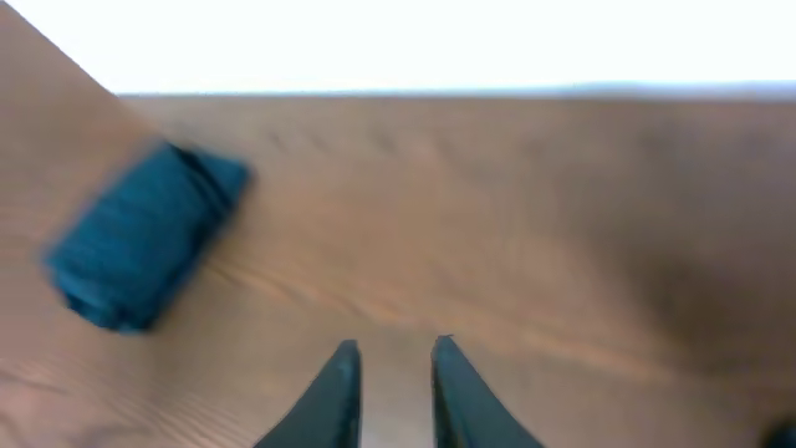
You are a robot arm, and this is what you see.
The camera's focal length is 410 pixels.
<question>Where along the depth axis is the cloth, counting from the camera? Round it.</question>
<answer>21 inches</answer>
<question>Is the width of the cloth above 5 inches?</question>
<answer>yes</answer>
